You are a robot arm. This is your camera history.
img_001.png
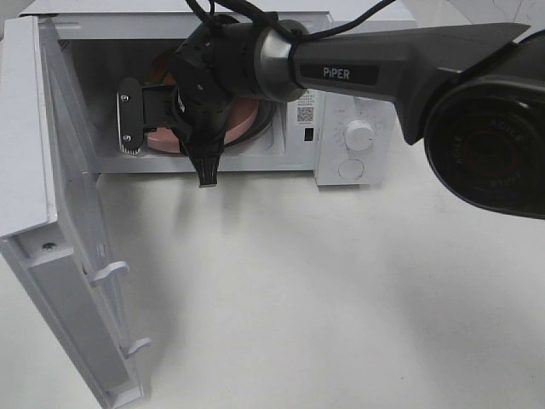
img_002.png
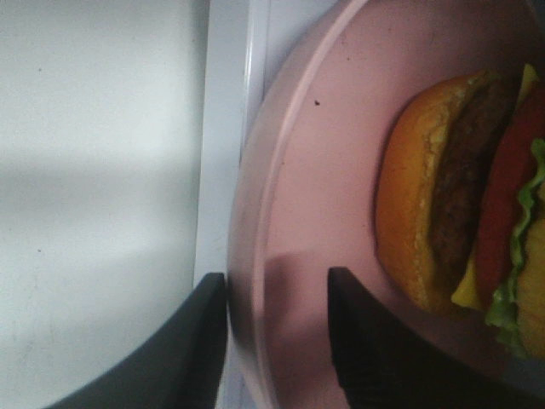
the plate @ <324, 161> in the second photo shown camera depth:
6.5 inches
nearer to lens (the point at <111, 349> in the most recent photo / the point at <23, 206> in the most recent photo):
the point at <23, 206> in the most recent photo
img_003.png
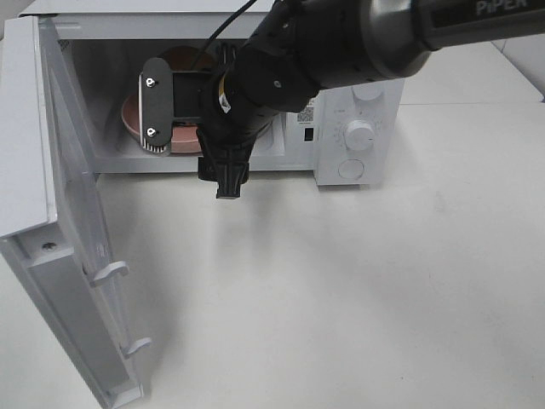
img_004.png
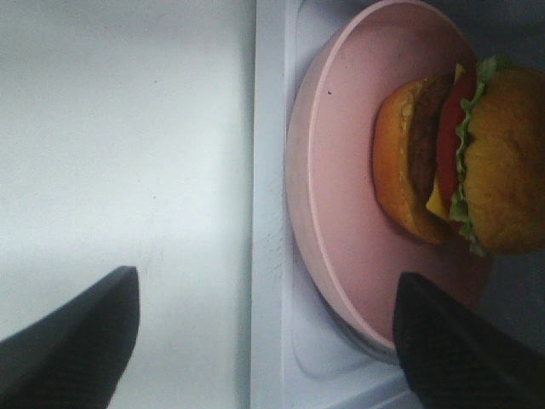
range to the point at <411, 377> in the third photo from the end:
2.8 inches
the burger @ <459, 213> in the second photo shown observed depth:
6.3 inches
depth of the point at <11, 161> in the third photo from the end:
5.8 inches
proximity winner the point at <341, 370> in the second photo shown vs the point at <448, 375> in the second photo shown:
the point at <448, 375> in the second photo shown
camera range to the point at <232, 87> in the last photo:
10.3 inches
